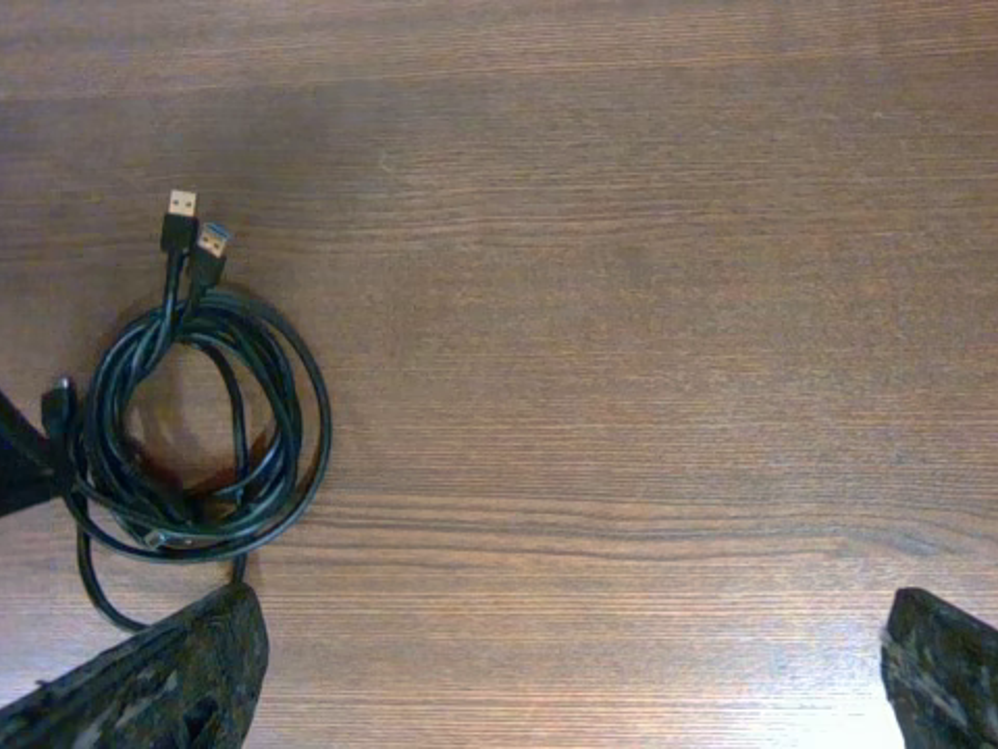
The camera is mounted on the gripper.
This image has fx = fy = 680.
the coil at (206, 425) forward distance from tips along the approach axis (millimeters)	249
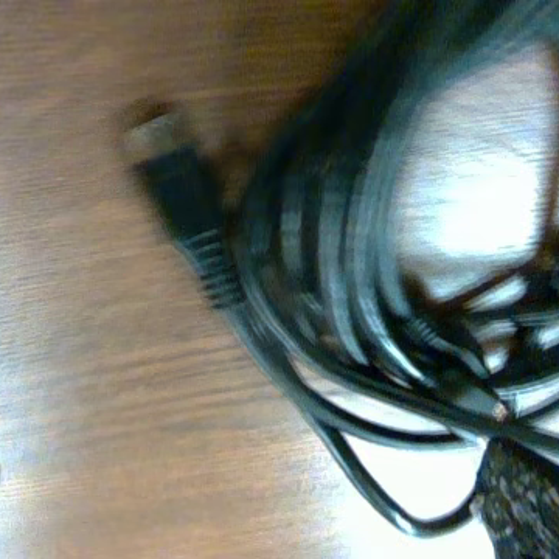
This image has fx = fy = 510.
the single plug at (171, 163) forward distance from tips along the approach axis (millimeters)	43
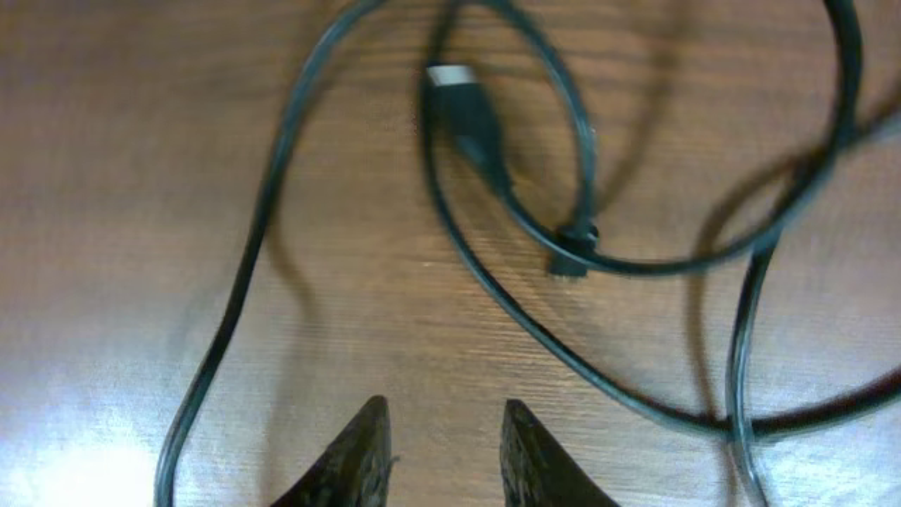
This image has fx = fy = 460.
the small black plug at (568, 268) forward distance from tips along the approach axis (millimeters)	87
